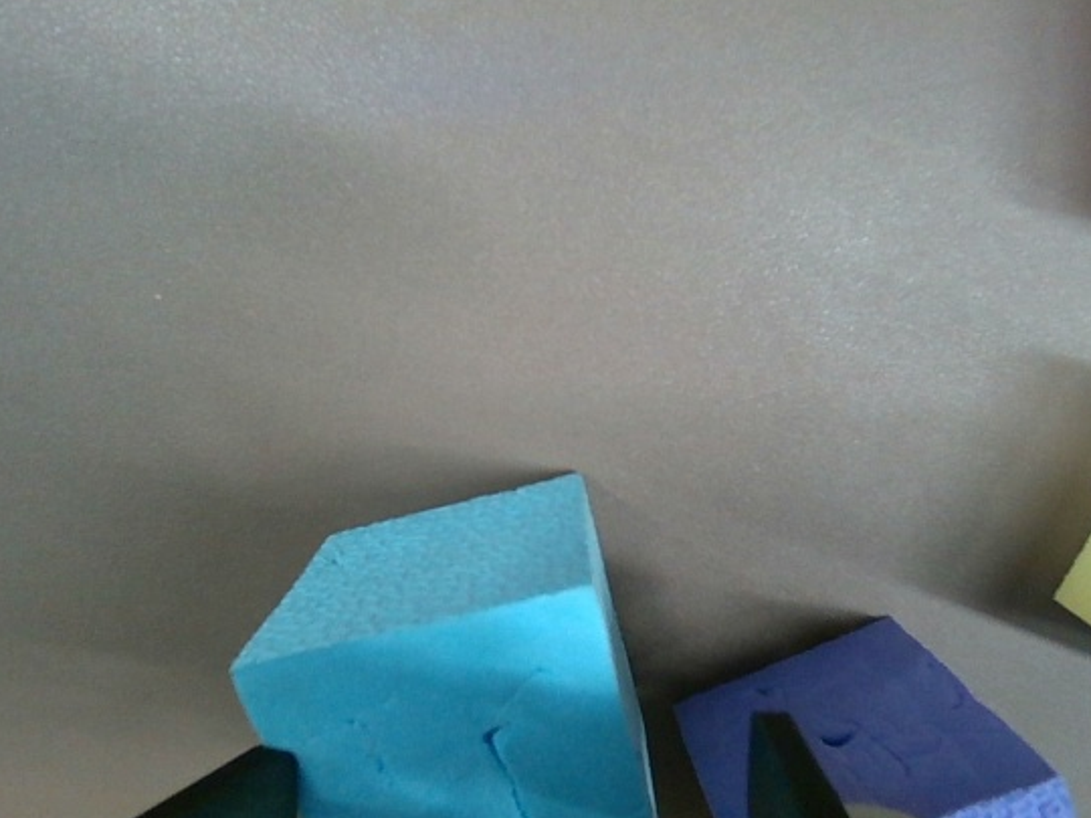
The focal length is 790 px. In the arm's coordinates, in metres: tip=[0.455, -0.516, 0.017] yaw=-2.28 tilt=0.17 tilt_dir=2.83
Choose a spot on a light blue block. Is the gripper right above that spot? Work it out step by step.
Light blue block: pixel (463, 738)
Spot straight below the gripper: (520, 750)
Error right in the picture ≈ -0.009 m
Error up in the picture ≈ 0.027 m
Picture right, in the arm's axes = (cos(yaw), sin(yaw)) = (cos(-2.28), sin(-2.28)) = (-0.651, -0.759)
Picture up, in the arm's axes = (-sin(yaw), cos(yaw)) = (0.759, -0.651)
Move = error right × picture right + error up × picture up = -0.009 × (-0.651, -0.759) + 0.027 × (0.759, -0.651) = (0.026, -0.011) m
Target = tip + move = (0.455, -0.516) + (0.026, -0.011) = (0.481, -0.527) m
Distance to move = √(0.026² + (-0.011)²) = 0.028 m
Lined up (within 0.02 m)? 0.028 ≥ 0.02, so no
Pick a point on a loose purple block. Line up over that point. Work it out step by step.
Loose purple block: pixel (887, 752)
Spot straight below the gripper: (520, 750)
Error right in the picture ≈ 0.070 m
Error up in the picture ≈ 0.007 m
Picture right, in the arm's axes = (cos(yaw), sin(yaw)) = (cos(-2.28), sin(-2.28)) = (-0.651, -0.759)
Picture up, in the arm's axes = (-sin(yaw), cos(yaw)) = (0.759, -0.651)
Move = error right × picture right + error up × picture up = 0.070 × (-0.651, -0.759) + 0.007 × (0.759, -0.651) = (-0.040, -0.058) m
Target = tip + move = (0.455, -0.516) + (-0.040, -0.058) = (0.415, -0.574) m
Distance to move = √((-0.040)² + (-0.058)²) = 0.070 m
Lined up to begin with (within 0.02 m)? 0.070 ≥ 0.02, so no
